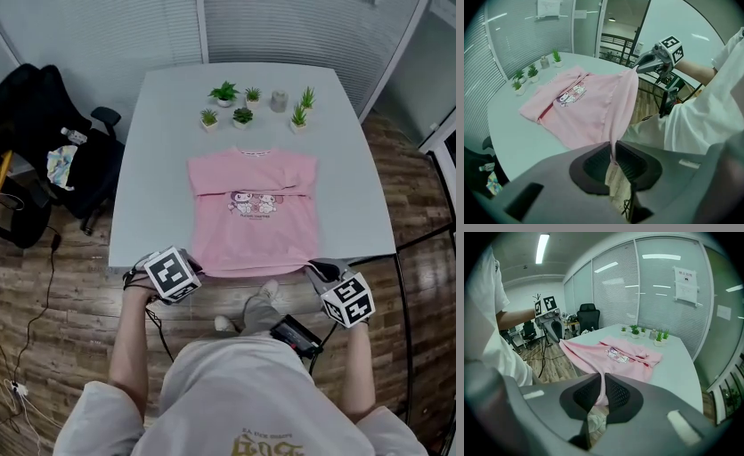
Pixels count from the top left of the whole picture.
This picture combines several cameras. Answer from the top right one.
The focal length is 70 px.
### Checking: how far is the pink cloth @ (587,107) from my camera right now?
285 millimeters.

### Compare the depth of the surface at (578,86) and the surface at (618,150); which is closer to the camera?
The surface at (618,150).

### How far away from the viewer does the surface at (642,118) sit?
1160 millimeters.

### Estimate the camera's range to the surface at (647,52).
199 millimeters.

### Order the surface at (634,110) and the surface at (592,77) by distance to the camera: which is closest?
The surface at (592,77).

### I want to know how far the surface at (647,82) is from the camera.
1798 millimeters.

